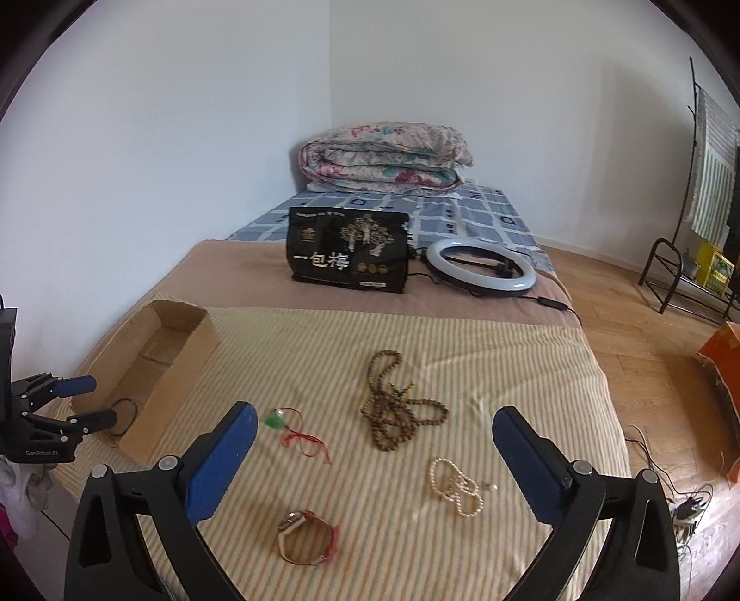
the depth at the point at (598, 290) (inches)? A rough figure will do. 46 in or so.
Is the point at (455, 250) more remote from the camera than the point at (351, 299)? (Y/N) Y
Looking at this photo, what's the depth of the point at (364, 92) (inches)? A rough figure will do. Maybe 49 in.
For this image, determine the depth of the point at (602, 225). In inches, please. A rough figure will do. The depth is 52 in.
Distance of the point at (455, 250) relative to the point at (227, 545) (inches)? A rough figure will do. Straight line: 27 in.
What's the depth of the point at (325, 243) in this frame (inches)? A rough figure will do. Looks like 20 in.
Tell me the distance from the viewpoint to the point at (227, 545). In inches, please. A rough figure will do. Maybe 8 in.
